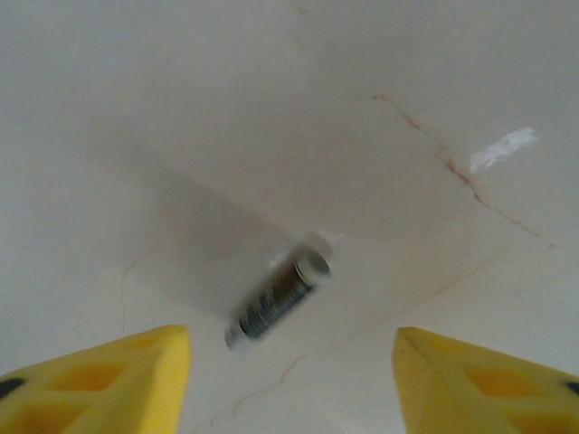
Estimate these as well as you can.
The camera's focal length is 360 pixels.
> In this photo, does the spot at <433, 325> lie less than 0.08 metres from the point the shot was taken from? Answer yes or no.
No
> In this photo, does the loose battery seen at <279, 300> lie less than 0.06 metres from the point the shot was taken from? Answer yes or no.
No
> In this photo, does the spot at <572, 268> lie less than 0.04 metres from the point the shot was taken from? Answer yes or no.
No
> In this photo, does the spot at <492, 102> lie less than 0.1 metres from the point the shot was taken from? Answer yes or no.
Yes
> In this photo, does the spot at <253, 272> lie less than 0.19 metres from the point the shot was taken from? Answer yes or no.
Yes
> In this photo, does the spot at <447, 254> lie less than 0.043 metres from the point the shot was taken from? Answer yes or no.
No
